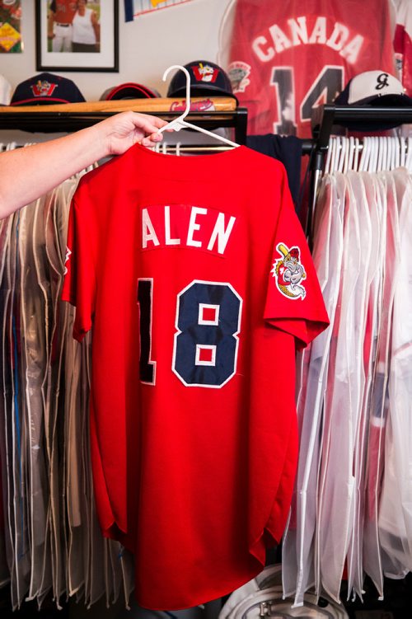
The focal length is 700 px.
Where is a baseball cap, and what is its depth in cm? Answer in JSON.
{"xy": [46, 91], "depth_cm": 171.0}
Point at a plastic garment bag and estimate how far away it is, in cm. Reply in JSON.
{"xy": [312, 400], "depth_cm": 155.2}
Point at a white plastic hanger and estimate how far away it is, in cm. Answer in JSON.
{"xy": [181, 118], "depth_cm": 143.1}
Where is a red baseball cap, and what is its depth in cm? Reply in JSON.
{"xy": [129, 91], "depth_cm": 171.6}
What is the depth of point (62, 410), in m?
1.67
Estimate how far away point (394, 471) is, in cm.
152.2
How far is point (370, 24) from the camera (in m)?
1.97
